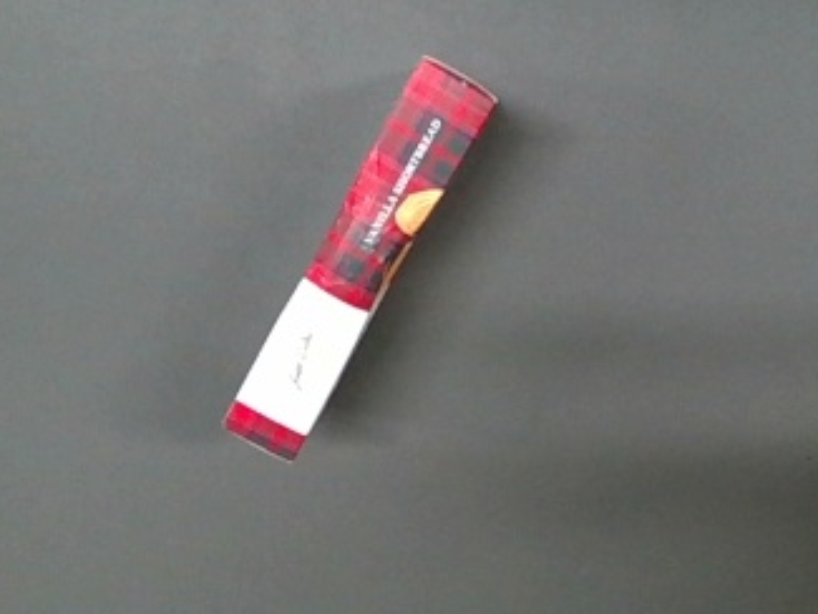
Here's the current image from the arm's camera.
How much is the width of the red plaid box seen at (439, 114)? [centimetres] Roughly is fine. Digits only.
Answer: 4
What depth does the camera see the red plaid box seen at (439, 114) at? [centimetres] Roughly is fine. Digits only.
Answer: 44
